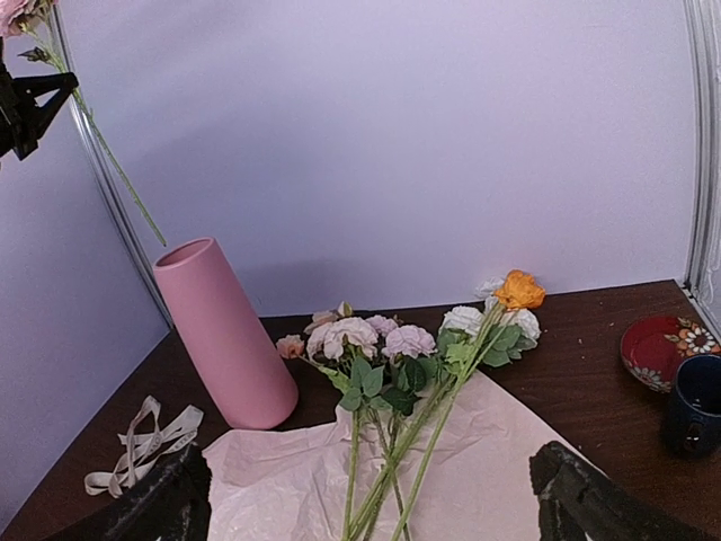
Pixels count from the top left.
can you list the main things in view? flowers, pink vase, wrapping paper, ribbon, red dish, dark cup, grippers
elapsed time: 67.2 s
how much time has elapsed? 67.2 seconds
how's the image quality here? it's a bit soft and grainy, with dim lighting and a purplish tint.
How far away from the viewer does the red bowl located at x=665, y=351 sit? Reply in plain English. 0.405m from the camera.
I want to know how far the spot at pixel x=585, y=393 is from the camera. Reply in plain English. The camera is 0.412m from the spot at pixel x=585, y=393.
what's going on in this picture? a black gripper holds a flower stem above a tall pink vase, while more flowers lie on pale paper on a dark wooden table.
What's the distance to the spot at pixel x=212, y=26 from the camera position? Reply in plain English. Estimated at 0.543m.
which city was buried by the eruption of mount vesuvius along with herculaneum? pompeii was buried in the eruption in 79 ad.
